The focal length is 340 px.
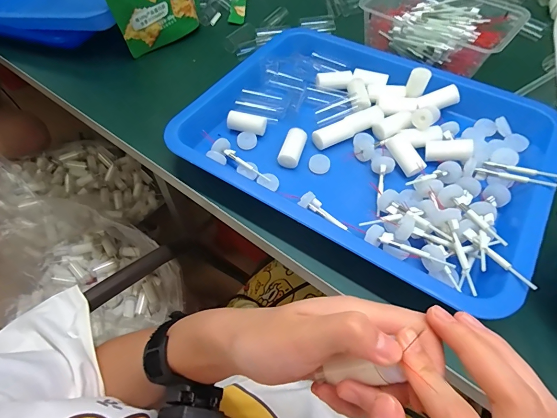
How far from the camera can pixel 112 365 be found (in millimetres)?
306

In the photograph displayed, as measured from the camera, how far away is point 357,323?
0.162 meters

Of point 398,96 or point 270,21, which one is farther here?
point 270,21

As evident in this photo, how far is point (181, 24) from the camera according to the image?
18.41 inches

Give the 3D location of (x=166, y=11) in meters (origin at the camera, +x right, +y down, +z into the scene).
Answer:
(-0.150, -0.264, 0.443)

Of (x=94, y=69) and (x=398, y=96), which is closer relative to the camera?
(x=398, y=96)

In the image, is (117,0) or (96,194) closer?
(117,0)

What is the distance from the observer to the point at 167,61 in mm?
453

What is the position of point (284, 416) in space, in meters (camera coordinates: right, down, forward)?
(0.005, 0.206, 0.336)

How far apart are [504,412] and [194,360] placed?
0.591ft

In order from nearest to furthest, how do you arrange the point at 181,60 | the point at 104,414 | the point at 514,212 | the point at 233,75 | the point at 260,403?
the point at 104,414, the point at 514,212, the point at 260,403, the point at 233,75, the point at 181,60

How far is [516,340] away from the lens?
0.870 feet

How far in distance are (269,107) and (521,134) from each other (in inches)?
10.39

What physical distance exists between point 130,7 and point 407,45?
345 millimetres

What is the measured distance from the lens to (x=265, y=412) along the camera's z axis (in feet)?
1.113

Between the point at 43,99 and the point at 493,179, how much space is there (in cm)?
114.3

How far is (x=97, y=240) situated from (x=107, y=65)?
39.7 cm

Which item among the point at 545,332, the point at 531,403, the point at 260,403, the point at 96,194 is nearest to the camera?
the point at 531,403

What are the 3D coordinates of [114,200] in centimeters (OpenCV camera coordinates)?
(-41.0, -2.2, 81.6)

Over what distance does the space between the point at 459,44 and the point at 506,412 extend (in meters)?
0.380

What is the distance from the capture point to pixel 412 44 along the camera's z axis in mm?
417

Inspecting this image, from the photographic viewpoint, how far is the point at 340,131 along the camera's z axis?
1.170ft

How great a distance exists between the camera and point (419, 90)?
0.382 meters
